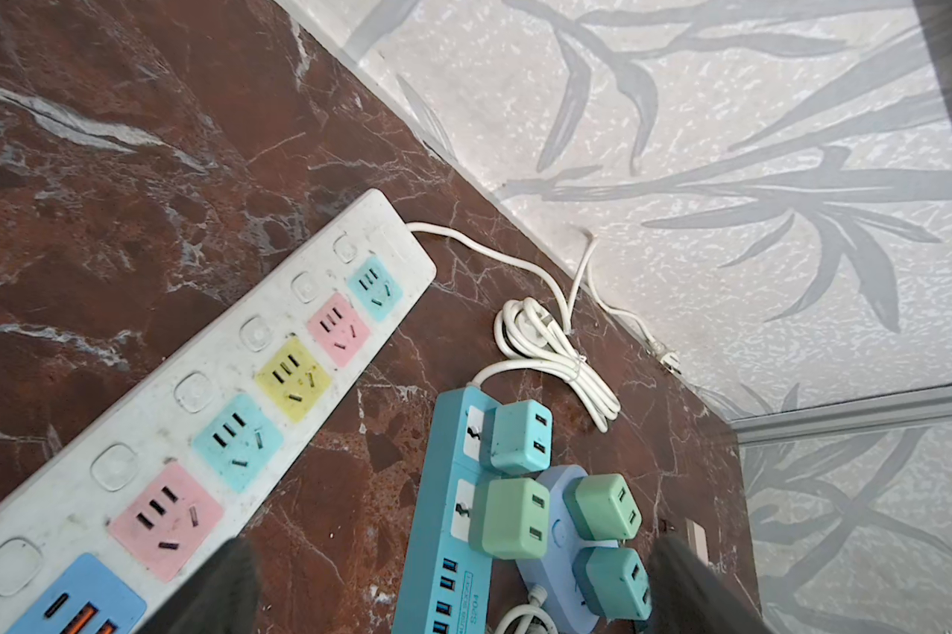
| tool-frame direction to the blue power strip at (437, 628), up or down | down |
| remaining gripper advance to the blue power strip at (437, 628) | 12 centimeters |
